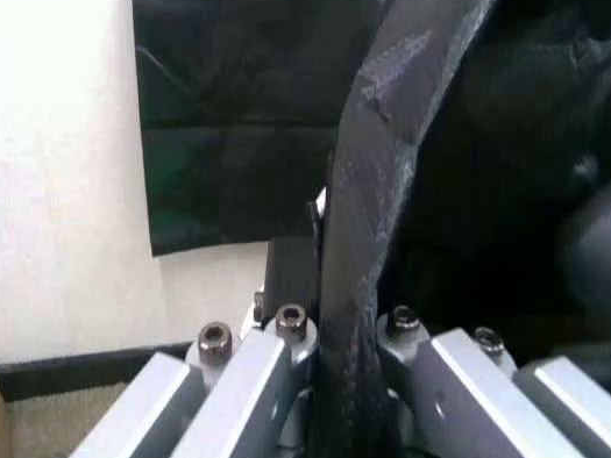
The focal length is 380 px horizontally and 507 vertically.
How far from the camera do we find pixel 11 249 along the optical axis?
0.435 m

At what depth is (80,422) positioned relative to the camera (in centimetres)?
52.0

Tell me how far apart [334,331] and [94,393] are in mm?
583

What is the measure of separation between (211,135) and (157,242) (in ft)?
0.376

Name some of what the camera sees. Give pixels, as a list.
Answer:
- bag (386, 120)

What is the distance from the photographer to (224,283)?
54.6cm

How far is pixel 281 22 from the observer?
39.2 centimetres

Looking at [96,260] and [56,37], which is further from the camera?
[96,260]

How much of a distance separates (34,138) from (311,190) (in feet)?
1.029

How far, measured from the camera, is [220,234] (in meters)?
0.462

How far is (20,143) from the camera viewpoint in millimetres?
390

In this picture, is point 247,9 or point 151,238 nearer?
point 247,9

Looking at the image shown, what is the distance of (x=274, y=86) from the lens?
41.6 cm

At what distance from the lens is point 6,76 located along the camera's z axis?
1.186 feet

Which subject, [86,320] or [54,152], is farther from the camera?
[86,320]

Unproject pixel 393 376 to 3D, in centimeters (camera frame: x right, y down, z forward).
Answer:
(2.0, 2.6, 8.8)

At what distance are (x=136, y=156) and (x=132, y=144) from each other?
1.2cm

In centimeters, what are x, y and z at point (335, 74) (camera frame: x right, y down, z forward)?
(3.5, -13.2, 43.1)
